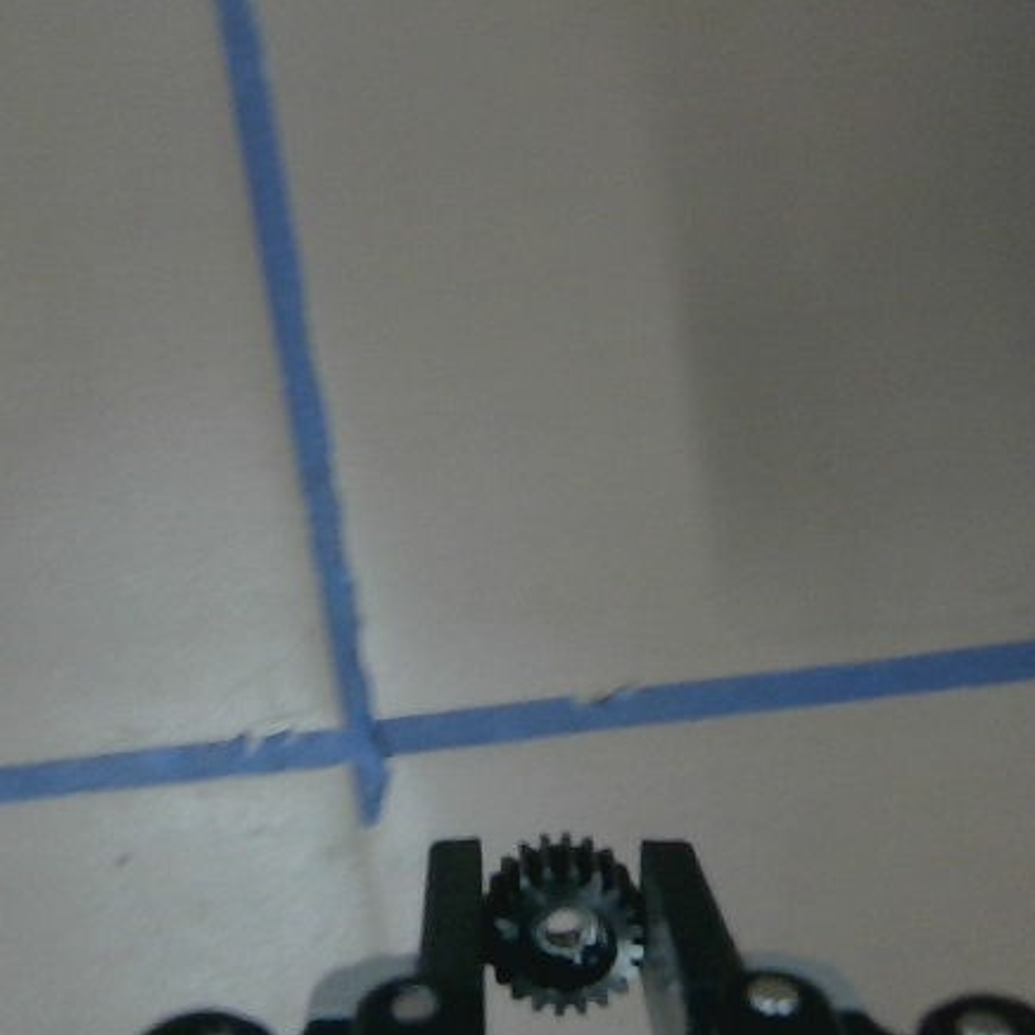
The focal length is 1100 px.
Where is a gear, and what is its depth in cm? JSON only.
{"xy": [561, 903], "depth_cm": 15.1}
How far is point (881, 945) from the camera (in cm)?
25.7
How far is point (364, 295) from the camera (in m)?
0.249
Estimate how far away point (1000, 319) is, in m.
0.237
